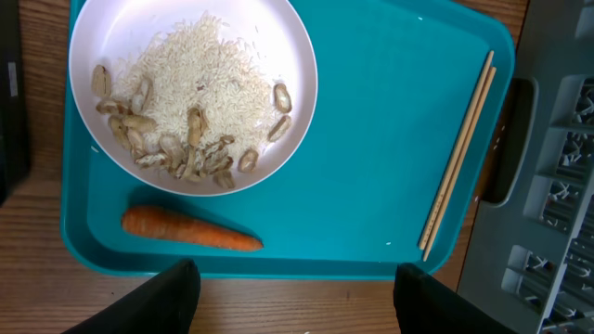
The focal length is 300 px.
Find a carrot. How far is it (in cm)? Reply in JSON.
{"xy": [149, 222], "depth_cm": 24.6}
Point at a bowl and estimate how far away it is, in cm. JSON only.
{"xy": [118, 24], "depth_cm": 22.2}
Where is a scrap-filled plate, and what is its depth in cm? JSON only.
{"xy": [200, 59], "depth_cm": 24.2}
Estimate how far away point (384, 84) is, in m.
0.305
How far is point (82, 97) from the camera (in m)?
0.217
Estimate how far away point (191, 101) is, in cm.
24.4
